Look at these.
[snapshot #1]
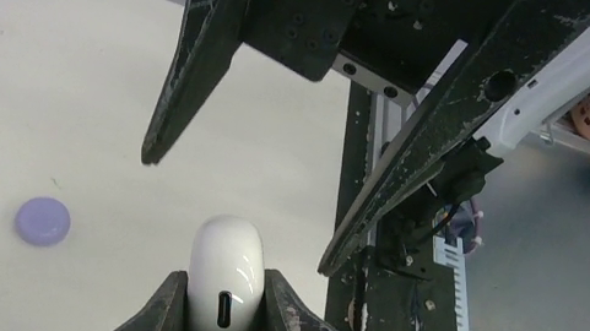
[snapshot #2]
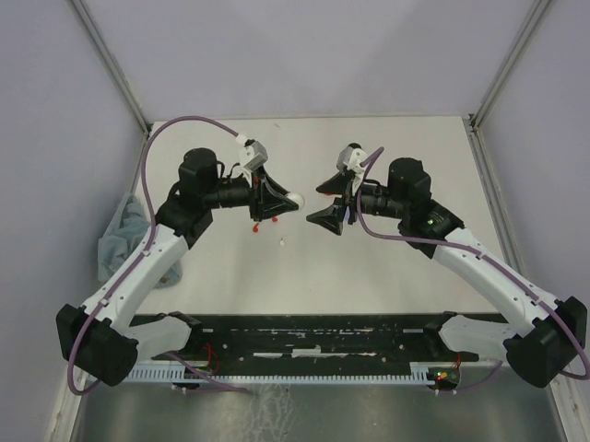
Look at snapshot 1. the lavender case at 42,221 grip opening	5.0 centimetres
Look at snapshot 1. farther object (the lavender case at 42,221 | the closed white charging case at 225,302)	The lavender case
